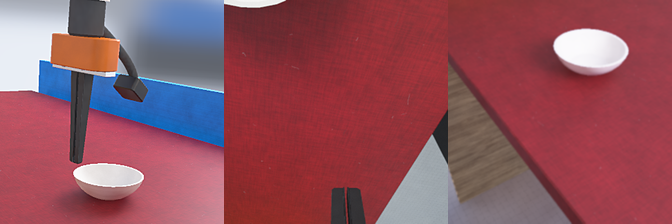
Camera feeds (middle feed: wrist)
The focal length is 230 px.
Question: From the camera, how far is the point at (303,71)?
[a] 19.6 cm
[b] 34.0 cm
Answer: a

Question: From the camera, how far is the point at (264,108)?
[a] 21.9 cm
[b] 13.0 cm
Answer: a

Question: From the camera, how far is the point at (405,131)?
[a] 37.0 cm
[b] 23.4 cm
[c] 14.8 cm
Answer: b

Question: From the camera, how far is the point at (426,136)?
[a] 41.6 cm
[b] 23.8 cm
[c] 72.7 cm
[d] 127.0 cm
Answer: b

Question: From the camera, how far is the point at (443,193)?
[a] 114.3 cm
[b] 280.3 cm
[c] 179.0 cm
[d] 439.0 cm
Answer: c

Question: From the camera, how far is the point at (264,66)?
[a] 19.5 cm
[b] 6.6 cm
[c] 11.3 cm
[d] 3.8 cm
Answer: a

